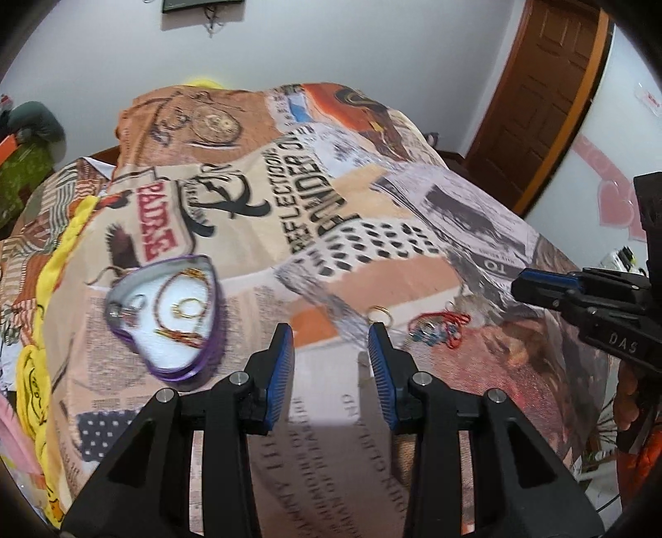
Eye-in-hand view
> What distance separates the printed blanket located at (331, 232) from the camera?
0.220 meters
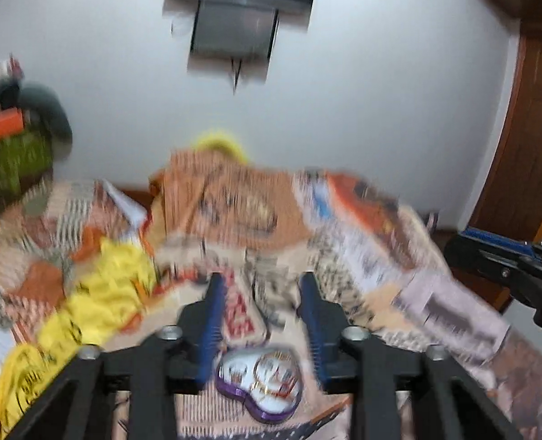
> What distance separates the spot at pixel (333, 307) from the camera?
0.103 meters
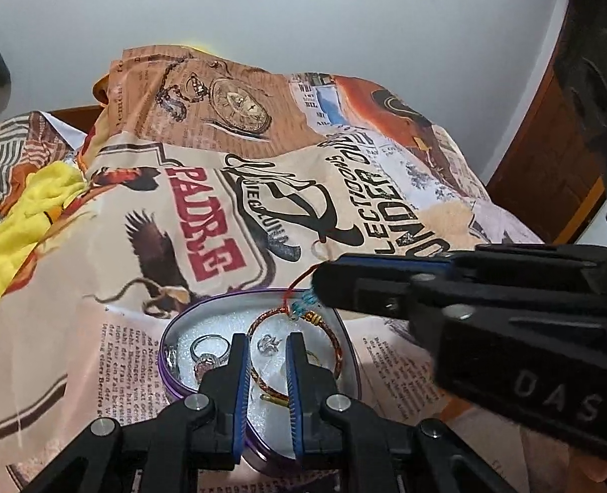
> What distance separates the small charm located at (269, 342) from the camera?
0.159 meters
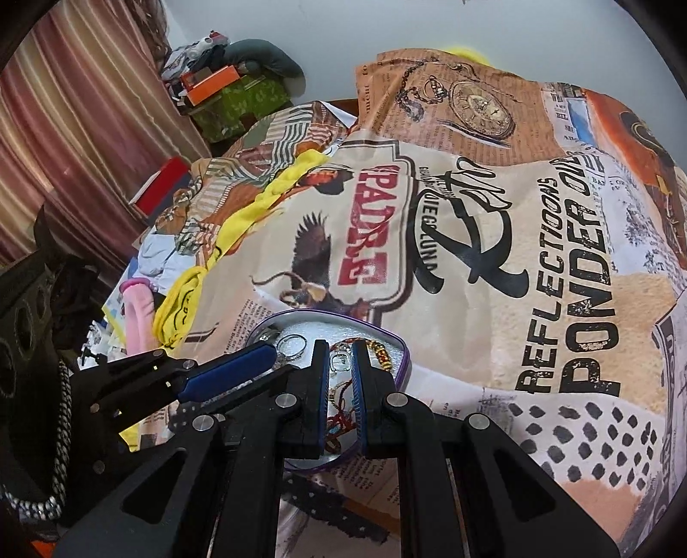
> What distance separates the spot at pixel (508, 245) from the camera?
0.166 meters
